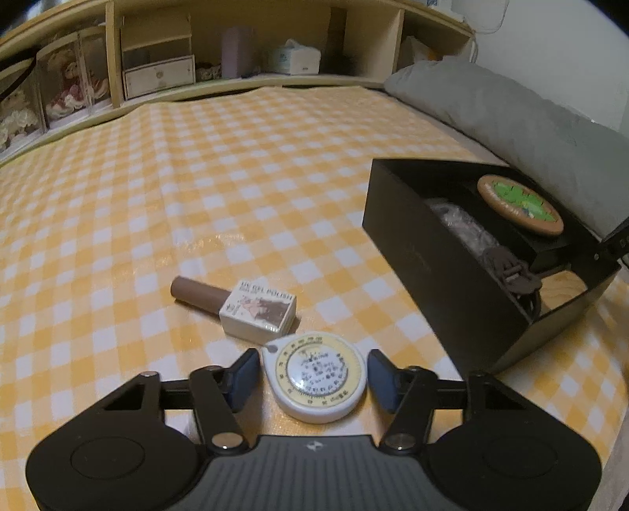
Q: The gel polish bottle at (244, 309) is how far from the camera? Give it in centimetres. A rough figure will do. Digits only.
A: 17
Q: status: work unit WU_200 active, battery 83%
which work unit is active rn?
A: The active work unit is WU_200.
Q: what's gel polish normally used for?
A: It's normally used for painting nails.
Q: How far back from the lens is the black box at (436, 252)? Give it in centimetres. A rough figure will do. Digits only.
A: 17
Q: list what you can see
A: I can see a round white object, a brown-capped bottle, an open black box, a checked cloth, a grey cushion, and a shelf with dolls and boxes.
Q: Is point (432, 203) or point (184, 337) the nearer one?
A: point (184, 337)
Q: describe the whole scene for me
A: A gripper is closing around a round white object with a yellow ring on a yellow and white checked cloth. Next to it lies a small bottle with a brown cap, and an open black box holding a few items sits to the right. Behind them are a grey cushion and a wooden shelf with boxes and dolls in clear cases.
